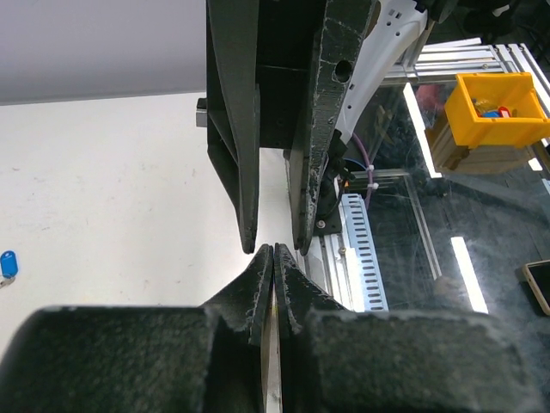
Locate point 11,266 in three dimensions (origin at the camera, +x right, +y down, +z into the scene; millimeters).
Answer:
(-416, 89, 525)

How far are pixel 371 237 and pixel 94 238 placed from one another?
45.5 cm

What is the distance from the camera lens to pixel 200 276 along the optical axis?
0.521 metres

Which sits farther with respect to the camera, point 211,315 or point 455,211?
point 455,211

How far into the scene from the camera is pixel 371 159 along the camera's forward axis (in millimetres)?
626

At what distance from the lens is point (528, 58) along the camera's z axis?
0.754m

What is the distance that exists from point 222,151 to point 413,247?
44.9 centimetres

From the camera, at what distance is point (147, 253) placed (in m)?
0.540

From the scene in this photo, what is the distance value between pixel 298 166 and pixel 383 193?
0.476 metres

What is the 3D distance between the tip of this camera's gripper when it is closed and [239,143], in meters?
0.049

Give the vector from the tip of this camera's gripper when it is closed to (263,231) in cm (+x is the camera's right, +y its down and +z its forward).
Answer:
(-2.0, 1.8, 40.8)

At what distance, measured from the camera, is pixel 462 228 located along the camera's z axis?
560 mm

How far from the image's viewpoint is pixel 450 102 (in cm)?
64.7

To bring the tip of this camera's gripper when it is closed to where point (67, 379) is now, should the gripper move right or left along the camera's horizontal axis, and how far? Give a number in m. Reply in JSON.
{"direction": "left", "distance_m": 0.019}

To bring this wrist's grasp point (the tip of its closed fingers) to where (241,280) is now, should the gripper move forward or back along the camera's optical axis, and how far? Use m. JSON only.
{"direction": "back", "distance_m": 0.049}

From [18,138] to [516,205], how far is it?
93.3 centimetres

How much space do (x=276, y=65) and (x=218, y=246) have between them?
1.372ft

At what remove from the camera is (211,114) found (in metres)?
0.174

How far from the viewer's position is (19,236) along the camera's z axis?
555mm

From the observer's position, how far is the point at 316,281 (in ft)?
1.705

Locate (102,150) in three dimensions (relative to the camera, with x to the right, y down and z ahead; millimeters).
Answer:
(-327, -113, 634)

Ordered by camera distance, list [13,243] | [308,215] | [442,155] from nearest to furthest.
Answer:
1. [308,215]
2. [13,243]
3. [442,155]

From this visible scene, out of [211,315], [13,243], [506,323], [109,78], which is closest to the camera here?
[211,315]

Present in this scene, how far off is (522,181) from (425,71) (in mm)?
309

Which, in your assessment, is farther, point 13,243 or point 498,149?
point 498,149

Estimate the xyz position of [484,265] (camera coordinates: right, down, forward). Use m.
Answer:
(0.332, 0.088, 0.530)

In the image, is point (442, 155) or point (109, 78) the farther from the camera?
point (109, 78)
